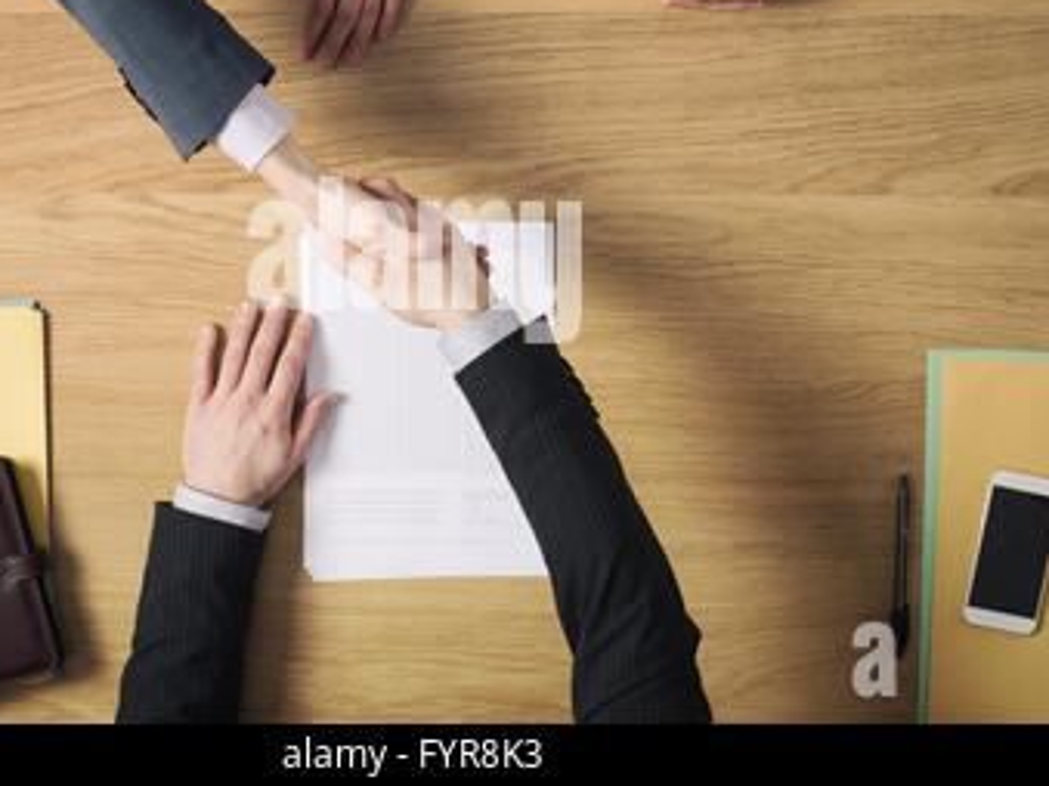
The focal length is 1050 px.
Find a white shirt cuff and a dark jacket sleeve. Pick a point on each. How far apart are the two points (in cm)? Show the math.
White shirt cuff: pixel (221, 509), depth ≈ 87.0 cm
Dark jacket sleeve: pixel (589, 539), depth ≈ 73.8 cm
Offset across the image ≈ 28.4 cm
Depth offset = 87.0 - 73.8 = 13.2 cm
Straight-line distance = sqrt(offset across the image^2 + depth offset^2) = sqrt(28.4^2 + 13.2^2) = 31.3 cm
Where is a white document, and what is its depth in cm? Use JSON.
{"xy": [413, 431], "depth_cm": 89.8}
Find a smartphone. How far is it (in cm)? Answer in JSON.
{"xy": [1013, 552], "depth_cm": 89.6}
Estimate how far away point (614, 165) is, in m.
0.90
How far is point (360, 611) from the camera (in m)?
0.90
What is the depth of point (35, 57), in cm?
88.6
